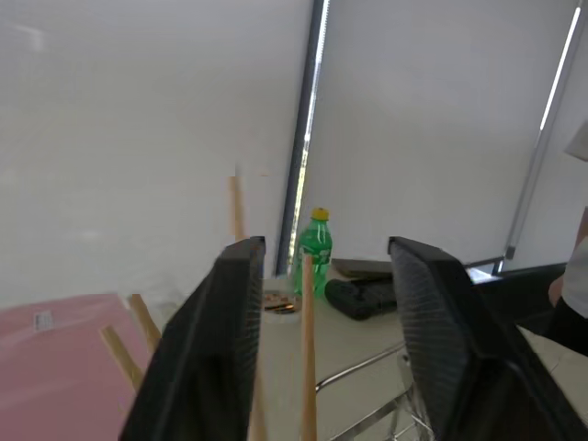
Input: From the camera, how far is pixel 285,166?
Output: Its depth is about 90.2 cm.
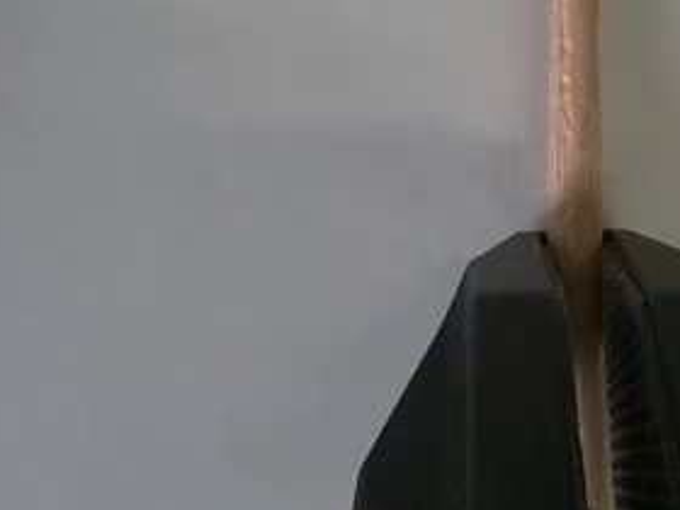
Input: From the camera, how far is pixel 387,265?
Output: Its depth is about 10.4 cm.
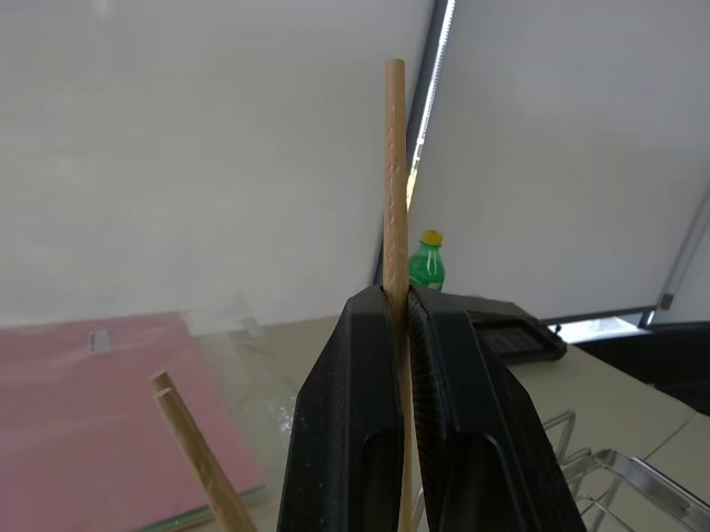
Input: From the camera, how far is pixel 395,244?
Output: Its depth is about 10.0 cm.
